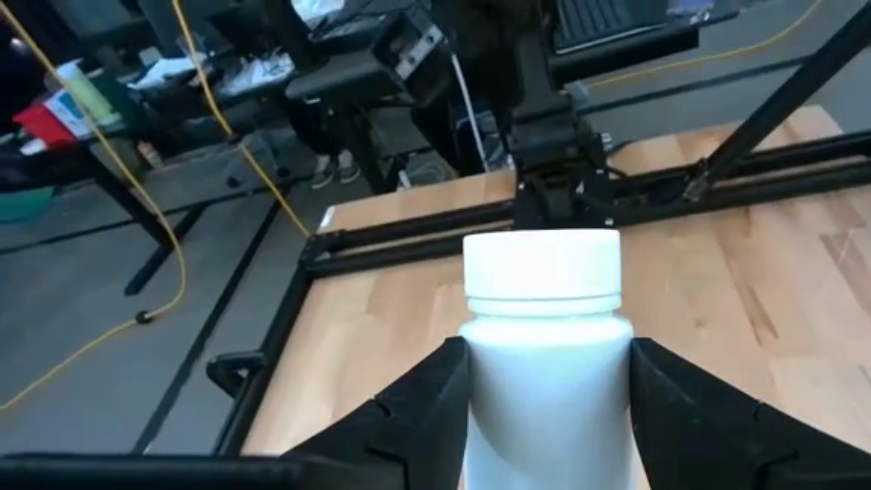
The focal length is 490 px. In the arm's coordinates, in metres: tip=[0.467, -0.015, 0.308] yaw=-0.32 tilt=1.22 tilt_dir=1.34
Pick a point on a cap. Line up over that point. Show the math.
Cap: pixel (540, 265)
Where the gripper would land: (533, 363)
Error right in the picture: about 0.006 m
Error up in the picture: about 0.007 m
Picture right, in the arm's axes = (cos(yaw), sin(yaw)) = (cos(-0.32), sin(-0.32)) = (0.949, -0.315)
Picture up, in the arm's axes = (-sin(yaw), cos(yaw)) = (0.315, 0.949)
Move = error right * picture right + error up * picture up = 0.006 * (0.949, -0.315) + 0.007 * (0.315, 0.949) = (0.008, 0.005) m
Goal = tip + move = (0.467, -0.015) + (0.008, 0.005) = (0.475, -0.010) m
Length of the move = sqrt(0.008^2 + 0.005^2) = 0.009 m
Lined up to begin with (within 0.02 m)? 0.009 < 0.02, so yes
